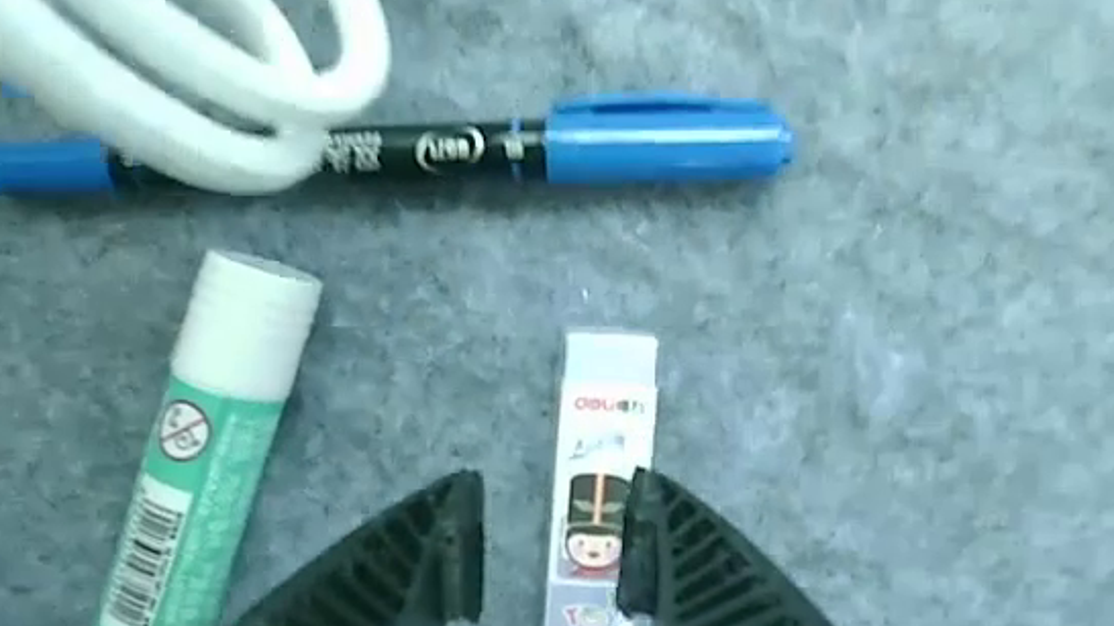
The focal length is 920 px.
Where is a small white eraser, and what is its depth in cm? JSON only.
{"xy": [596, 451], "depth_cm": 15.0}
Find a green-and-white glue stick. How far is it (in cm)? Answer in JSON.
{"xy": [200, 480], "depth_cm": 15.1}
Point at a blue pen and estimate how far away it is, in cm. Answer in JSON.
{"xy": [466, 151], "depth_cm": 15.3}
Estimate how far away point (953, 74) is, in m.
0.160
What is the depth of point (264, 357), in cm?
15.2
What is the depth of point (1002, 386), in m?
0.162
